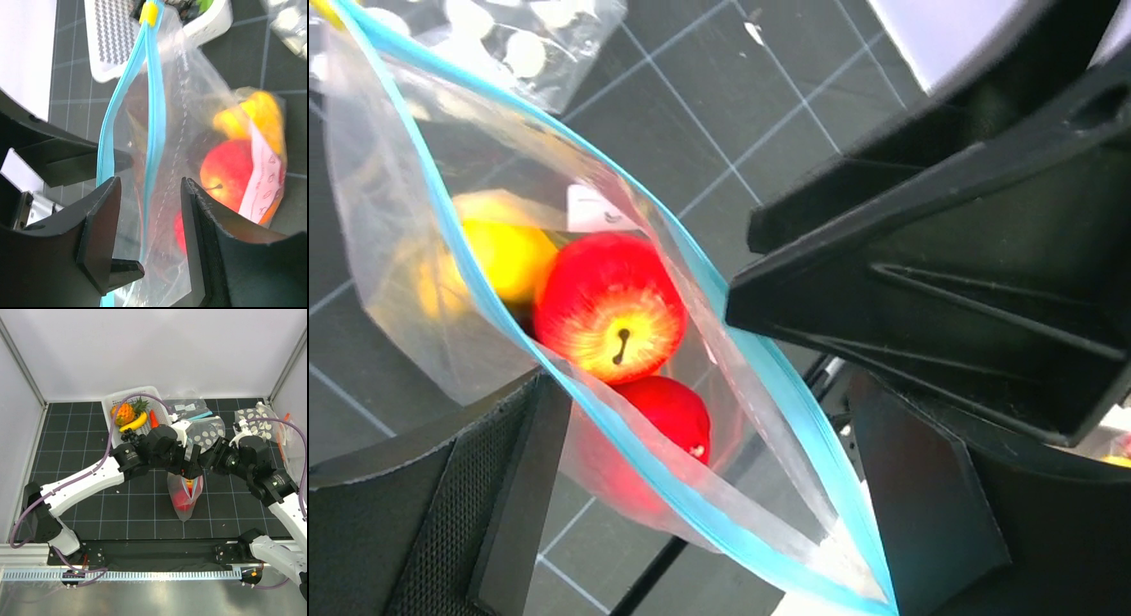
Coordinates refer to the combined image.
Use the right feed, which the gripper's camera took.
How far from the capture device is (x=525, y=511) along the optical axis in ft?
0.370

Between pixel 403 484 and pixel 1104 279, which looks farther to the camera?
pixel 1104 279

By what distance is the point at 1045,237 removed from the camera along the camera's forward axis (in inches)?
3.81

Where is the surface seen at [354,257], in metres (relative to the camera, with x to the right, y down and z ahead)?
(-0.223, -0.033, 0.304)

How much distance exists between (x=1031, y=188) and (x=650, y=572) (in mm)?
387

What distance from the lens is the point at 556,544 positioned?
0.359m

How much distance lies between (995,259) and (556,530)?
0.353m

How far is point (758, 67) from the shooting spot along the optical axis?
44.5cm

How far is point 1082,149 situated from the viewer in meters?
0.082

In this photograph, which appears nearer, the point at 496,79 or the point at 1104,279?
the point at 1104,279

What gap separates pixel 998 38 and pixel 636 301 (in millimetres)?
173

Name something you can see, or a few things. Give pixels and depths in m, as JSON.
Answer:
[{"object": "red apple", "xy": [611, 308], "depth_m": 0.239}, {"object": "yellow lemon", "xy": [501, 257], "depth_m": 0.287}]

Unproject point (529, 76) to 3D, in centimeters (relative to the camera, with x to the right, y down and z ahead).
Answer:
(-13.3, -16.2, 34.6)

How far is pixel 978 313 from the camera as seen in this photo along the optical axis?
10.7 centimetres

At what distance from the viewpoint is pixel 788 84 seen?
45.8cm

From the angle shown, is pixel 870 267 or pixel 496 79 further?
pixel 496 79

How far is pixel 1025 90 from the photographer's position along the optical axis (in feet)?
0.402

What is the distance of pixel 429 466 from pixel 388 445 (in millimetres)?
16
